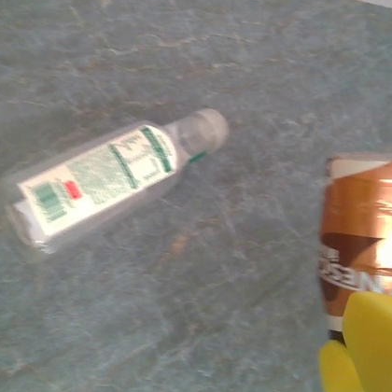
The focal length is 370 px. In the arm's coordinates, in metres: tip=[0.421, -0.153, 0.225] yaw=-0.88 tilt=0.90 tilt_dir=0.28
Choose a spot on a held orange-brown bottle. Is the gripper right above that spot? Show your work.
Held orange-brown bottle: at (374, 227)
Going straight down, the gripper lands at: (40, 306)
Gap right in the image ≈ 0.150 m
Gap up in the image ≈ 0.039 m
Image right, in the arm's axes = (cos(yaw), sin(yaw)) = (cos(-0.88), sin(-0.88)) = (0.637, -0.771)
Image up, in the arm's axes = (-sin(yaw), cos(yaw)) = (0.771, 0.637)
Move = gap right * image right + gap up * image up = 0.150 * (0.637, -0.771) + 0.039 * (0.771, 0.637) = (0.126, -0.091) m
Goal = tip + move = (0.421, -0.153) + (0.126, -0.091) = (0.547, -0.244) m
Length of the move = sqrt(0.126^2 + (-0.091)^2) = 0.155 m
Lined up (within 0.02 m)? 0.155 >= 0.02, so no
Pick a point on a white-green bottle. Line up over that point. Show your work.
White-green bottle: at (107, 177)
Going straight down, the gripper lands at: (40, 306)
Gap right in the image ≈ 0.028 m
Gap up in the image ≈ 0.084 m
Image right, in the arm's axes = (cos(yaw), sin(yaw)) = (cos(-0.88), sin(-0.88)) = (0.637, -0.771)
Image up, in the arm's axes = (-sin(yaw), cos(yaw)) = (0.771, 0.637)
Move = gap right * image right + gap up * image up = 0.028 * (0.637, -0.771) + 0.084 * (0.771, 0.637) = (0.083, 0.032) m
Goal = tip + move = (0.421, -0.153) + (0.083, 0.032) = (0.504, -0.121) m
Length of the move = sqrt(0.083^2 + 0.032^2) = 0.089 m
Lined up to begin with (within 0.02 m)? 0.089 >= 0.02, so no
